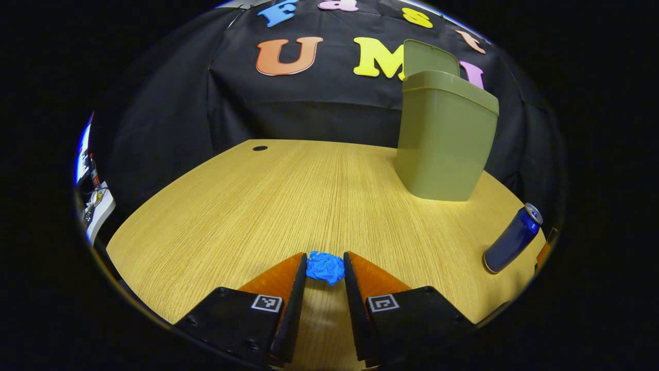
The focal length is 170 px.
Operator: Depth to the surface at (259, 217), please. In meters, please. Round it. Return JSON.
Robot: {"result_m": 0.22}
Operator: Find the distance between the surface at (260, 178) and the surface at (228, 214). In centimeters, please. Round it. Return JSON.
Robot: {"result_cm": 12}
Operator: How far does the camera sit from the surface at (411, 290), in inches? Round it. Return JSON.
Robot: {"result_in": 3}
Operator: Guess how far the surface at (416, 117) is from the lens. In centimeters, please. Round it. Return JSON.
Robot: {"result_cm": 25}
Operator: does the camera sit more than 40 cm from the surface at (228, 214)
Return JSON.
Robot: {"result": false}
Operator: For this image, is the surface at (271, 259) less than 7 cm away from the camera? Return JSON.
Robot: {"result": false}
